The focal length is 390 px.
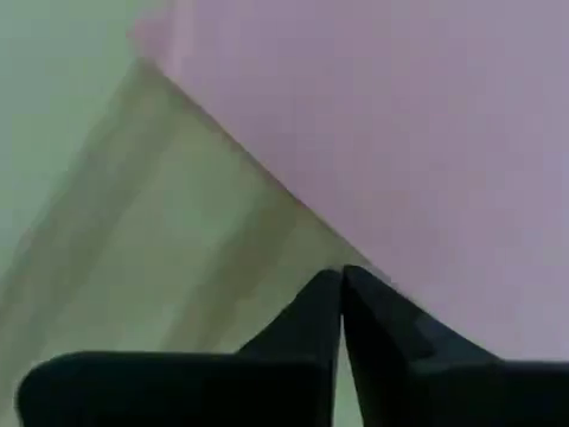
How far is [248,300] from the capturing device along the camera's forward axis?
10.3 centimetres

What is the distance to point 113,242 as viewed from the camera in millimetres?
100

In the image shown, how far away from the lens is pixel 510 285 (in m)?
0.108

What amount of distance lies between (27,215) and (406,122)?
10.2 centimetres

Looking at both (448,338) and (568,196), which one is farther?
(568,196)

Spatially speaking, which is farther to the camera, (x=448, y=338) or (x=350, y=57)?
(x=350, y=57)

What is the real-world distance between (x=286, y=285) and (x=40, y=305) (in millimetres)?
63

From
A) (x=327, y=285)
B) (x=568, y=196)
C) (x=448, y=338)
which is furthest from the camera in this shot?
(x=568, y=196)

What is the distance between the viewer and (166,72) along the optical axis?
100mm

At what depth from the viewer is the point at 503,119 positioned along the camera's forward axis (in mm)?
107

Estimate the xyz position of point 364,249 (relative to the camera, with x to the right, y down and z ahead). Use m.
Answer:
(0.022, 0.010, 0.105)

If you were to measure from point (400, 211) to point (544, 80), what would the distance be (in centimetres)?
5.8

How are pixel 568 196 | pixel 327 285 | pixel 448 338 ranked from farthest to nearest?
pixel 568 196
pixel 327 285
pixel 448 338

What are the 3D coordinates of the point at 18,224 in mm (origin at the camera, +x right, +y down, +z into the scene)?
(-67, 3, 98)

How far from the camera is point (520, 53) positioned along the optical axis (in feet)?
0.351

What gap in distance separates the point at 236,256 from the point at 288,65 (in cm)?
5.2

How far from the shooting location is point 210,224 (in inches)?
4.00

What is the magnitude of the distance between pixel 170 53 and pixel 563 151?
114 millimetres

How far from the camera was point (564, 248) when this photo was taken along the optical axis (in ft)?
0.359

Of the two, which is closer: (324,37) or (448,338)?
(448,338)

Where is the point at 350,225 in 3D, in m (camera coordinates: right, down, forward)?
(0.018, 0.003, 0.104)

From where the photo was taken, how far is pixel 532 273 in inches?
4.28

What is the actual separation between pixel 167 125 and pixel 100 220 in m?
0.030
